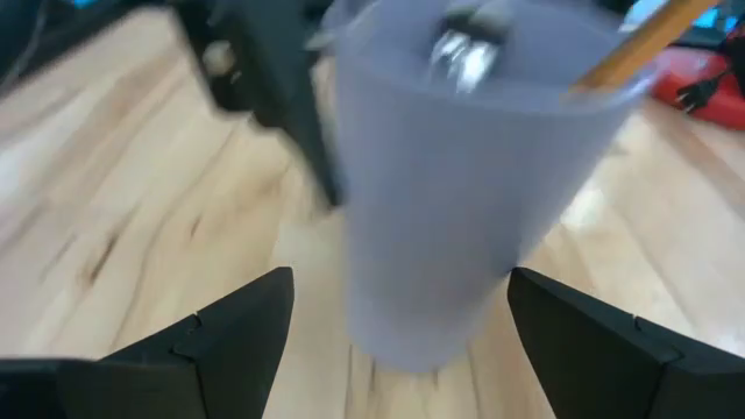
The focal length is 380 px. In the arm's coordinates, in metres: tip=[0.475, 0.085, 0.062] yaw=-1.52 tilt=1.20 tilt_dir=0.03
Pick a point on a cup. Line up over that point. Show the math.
Cup: at (459, 199)
Spot straight below the gripper: (409, 278)
Gap right in the picture ≈ 0.008 m
Gap up in the picture ≈ -0.001 m
Picture right, in the arm's axes = (cos(yaw), sin(yaw)) = (cos(-1.52), sin(-1.52)) = (0.051, -0.999)
Picture up, in the arm's axes = (-sin(yaw), cos(yaw)) = (0.999, 0.051)
Move = gap right * picture right + gap up * picture up = 0.008 * (0.051, -0.999) + (-0.001) * (0.999, 0.051) = (-0.001, -0.008) m
Target = tip + move = (0.475, 0.085) + (-0.001, -0.008) = (0.474, 0.077) m
Length of the move = sqrt((-0.001)^2 + (-0.008)^2) = 0.008 m
Lined up before the move (within 0.02 m)? 0.008 < 0.02, so yes
